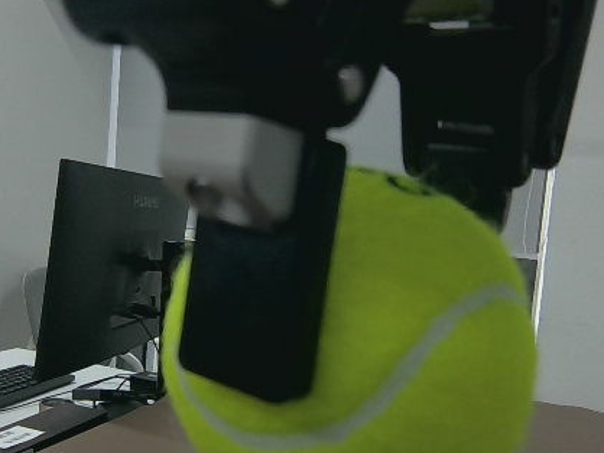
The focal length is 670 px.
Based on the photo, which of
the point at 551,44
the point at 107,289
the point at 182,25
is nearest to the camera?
the point at 182,25

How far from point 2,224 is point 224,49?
240.5 centimetres

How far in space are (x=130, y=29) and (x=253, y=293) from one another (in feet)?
0.130

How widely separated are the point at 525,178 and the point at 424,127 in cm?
2.6

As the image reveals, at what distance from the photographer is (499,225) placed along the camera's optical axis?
0.525 feet

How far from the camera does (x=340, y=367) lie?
0.101 m

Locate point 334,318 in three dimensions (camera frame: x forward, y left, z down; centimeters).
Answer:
(10.2, -0.5, 1.4)

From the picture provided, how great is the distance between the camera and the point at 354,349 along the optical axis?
0.331ft

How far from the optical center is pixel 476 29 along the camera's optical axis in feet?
0.469

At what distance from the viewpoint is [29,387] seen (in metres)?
1.238

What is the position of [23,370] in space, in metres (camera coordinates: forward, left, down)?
(1.364, 0.590, 0.304)

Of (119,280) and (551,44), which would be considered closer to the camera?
(551,44)

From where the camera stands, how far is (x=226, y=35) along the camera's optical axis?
2.97 inches

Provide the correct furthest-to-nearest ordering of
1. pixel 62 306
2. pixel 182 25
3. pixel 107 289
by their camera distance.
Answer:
pixel 107 289 > pixel 62 306 > pixel 182 25

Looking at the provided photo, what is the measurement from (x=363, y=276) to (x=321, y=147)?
22 mm

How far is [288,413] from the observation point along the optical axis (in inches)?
4.05

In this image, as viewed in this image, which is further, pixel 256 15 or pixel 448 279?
pixel 448 279

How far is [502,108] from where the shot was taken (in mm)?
153

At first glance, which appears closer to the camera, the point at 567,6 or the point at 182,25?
the point at 182,25

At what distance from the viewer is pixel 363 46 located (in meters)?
0.093

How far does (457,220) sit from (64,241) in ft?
2.859

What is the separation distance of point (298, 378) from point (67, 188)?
86.5 cm

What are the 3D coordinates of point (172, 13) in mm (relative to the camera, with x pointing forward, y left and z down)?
(73, 14, -23)
